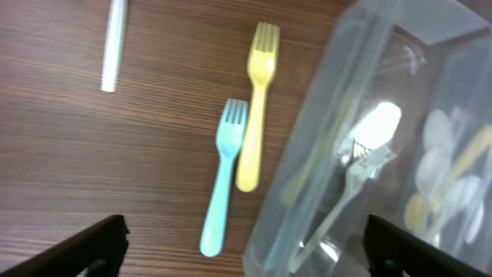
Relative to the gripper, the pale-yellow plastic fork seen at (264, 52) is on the right.
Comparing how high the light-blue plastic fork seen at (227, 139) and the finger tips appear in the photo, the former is higher.
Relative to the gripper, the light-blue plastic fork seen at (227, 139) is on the left.
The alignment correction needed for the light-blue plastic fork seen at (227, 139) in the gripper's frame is 0.7 inches left and 1.4 inches down.
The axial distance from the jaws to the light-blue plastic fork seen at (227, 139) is 5.7 inches.
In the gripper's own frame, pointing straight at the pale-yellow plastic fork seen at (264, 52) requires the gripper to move up.
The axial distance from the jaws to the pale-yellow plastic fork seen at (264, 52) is 7.0 inches.
